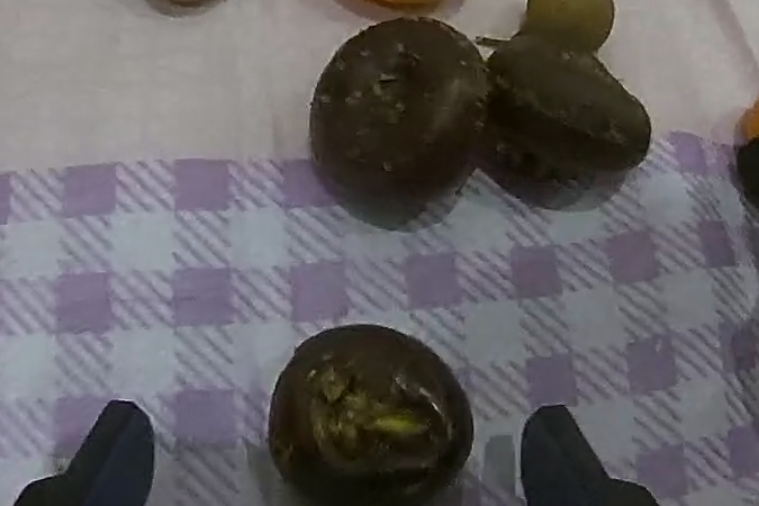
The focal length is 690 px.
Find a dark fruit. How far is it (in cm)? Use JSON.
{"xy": [372, 427], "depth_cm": 11.8}
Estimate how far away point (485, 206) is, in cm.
16.0
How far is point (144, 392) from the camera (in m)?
0.135
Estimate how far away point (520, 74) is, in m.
0.142
